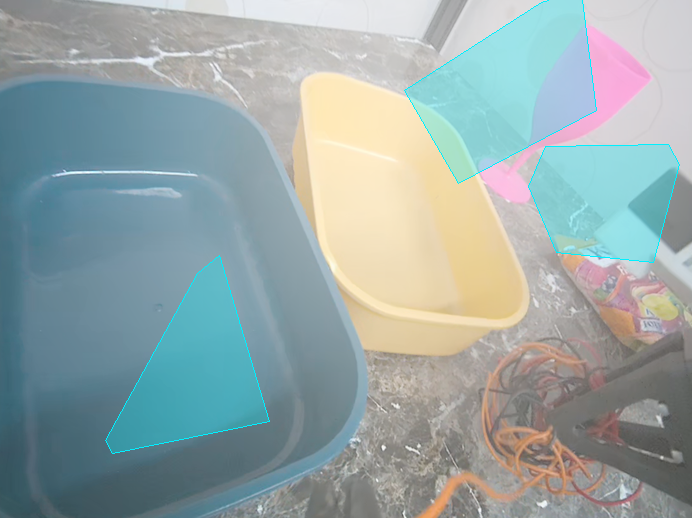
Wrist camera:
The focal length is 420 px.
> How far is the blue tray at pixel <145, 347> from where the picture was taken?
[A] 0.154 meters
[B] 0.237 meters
B
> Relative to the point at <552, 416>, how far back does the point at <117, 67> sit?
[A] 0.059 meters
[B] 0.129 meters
B
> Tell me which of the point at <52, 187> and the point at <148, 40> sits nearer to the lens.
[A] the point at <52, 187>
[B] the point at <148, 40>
A
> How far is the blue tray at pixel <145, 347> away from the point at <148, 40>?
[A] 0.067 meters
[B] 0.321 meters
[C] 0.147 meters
B
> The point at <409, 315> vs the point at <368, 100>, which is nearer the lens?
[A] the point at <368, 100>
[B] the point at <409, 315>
B
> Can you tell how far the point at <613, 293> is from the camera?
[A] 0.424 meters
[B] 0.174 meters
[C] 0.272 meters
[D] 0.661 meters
A
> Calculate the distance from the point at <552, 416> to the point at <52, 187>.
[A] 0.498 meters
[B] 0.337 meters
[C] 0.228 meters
B
